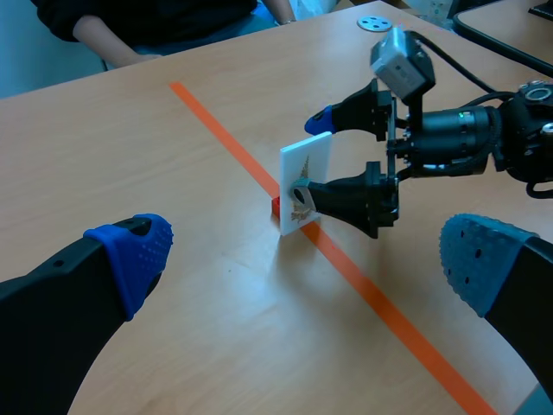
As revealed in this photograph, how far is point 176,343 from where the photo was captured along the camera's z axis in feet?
0.98

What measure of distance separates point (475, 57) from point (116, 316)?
798 mm

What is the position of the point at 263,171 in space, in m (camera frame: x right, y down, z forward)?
(-0.021, -0.055, 0.436)

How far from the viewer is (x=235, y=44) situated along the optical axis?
656 mm

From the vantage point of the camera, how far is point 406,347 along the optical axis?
0.30m

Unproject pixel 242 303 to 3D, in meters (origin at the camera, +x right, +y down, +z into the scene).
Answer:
(-0.035, 0.084, 0.324)

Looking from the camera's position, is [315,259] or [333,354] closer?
[333,354]

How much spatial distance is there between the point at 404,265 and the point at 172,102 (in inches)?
16.21

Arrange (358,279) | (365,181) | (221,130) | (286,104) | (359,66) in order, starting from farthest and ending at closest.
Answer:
1. (359,66)
2. (286,104)
3. (221,130)
4. (358,279)
5. (365,181)

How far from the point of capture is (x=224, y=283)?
13.24 inches

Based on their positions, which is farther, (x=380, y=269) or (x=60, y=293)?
(x=380, y=269)

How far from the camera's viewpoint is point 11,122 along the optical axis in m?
0.48

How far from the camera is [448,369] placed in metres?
0.29

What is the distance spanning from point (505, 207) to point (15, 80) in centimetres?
111.3

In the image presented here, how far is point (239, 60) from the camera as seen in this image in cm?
61.5

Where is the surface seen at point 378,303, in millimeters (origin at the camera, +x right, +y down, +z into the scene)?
(96, 86, 329)

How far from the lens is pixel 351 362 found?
0.960ft

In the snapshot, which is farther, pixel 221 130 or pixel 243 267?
pixel 221 130

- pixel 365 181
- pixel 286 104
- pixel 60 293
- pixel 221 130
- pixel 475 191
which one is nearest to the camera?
pixel 60 293

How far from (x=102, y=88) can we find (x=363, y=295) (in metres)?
0.51

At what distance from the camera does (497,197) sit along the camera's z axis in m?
0.43

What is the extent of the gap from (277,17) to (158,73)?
59.7 cm

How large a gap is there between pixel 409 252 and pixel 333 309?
0.11 metres
